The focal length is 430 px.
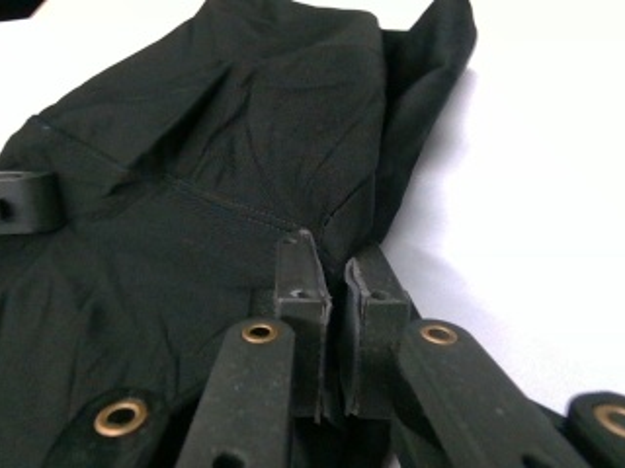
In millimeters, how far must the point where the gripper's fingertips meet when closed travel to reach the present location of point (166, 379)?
55

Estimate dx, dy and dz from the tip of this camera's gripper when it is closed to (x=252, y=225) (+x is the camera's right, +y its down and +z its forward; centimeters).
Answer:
(-2.0, -1.2, 2.9)

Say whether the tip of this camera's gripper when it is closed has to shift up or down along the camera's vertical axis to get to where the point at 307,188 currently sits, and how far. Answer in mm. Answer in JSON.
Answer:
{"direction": "up", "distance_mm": 23}

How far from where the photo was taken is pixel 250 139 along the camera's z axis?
0.519 ft

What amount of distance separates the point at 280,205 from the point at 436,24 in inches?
2.98

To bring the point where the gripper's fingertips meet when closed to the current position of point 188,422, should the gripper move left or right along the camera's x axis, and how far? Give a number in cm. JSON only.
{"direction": "left", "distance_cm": 1.7}

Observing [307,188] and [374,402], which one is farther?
[307,188]

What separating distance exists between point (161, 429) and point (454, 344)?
4.5 centimetres

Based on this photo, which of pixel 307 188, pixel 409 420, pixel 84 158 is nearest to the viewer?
pixel 409 420

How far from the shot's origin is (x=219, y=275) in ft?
0.454

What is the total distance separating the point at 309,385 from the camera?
0.079 metres

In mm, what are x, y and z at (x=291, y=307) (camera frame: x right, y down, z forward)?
(-4, 13, 77)

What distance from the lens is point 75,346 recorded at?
0.139m

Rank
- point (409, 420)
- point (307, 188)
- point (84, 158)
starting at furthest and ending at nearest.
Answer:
point (84, 158)
point (307, 188)
point (409, 420)

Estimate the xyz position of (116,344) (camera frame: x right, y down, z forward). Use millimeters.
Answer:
(-64, 36, 134)

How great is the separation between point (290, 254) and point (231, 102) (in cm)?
9.6

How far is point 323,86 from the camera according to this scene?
14.7 centimetres

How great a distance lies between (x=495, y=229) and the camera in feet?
0.375

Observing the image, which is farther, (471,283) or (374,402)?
(471,283)

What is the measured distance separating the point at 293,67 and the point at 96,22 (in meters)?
0.254

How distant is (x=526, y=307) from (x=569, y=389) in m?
0.019

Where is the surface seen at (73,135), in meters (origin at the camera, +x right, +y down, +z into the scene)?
(-0.103, -0.042, 0.174)

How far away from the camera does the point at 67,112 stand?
7.10 inches

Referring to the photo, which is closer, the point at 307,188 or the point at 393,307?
the point at 393,307

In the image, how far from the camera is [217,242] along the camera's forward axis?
146 millimetres

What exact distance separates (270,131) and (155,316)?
7.6cm

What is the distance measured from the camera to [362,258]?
9.3cm
